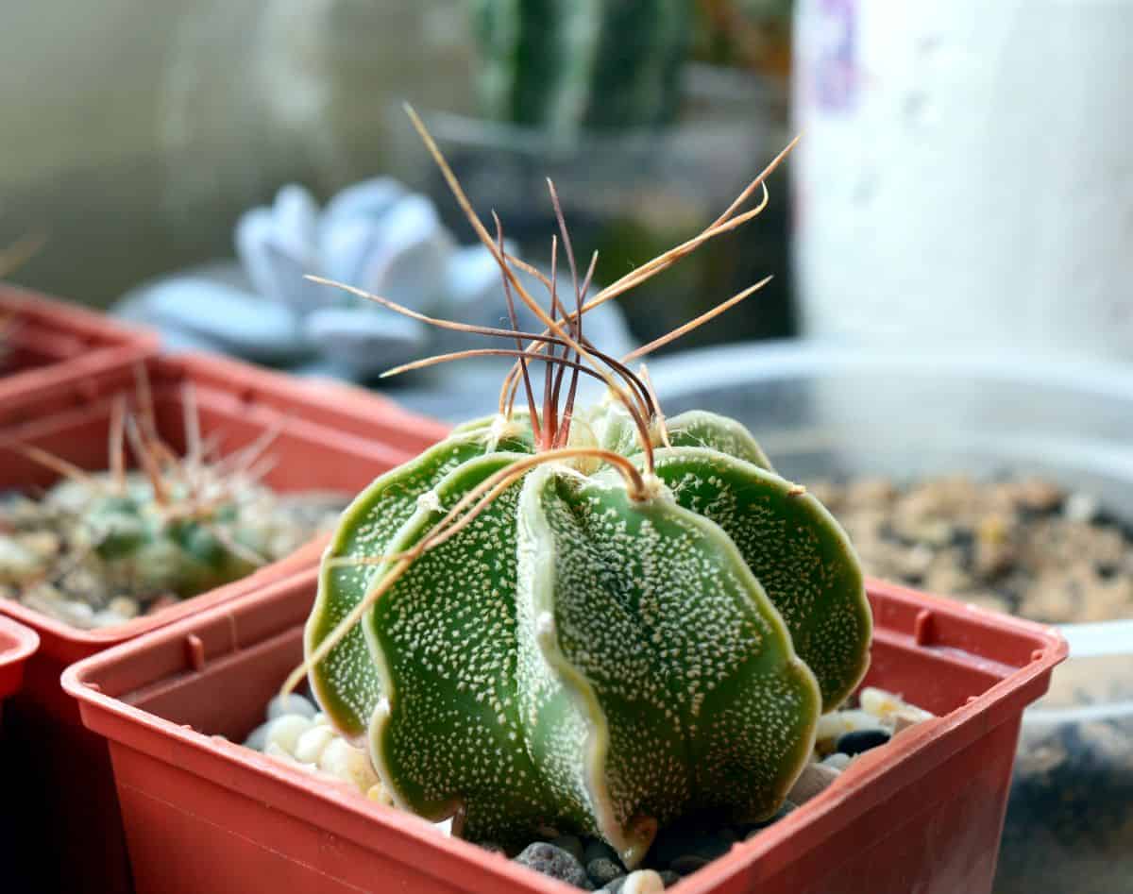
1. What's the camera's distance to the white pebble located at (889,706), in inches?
approximately 9.2 inches
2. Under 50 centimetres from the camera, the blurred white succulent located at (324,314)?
yes
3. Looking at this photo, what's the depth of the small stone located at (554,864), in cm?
approximately 20.2 centimetres
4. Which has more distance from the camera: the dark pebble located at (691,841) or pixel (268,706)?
pixel (268,706)
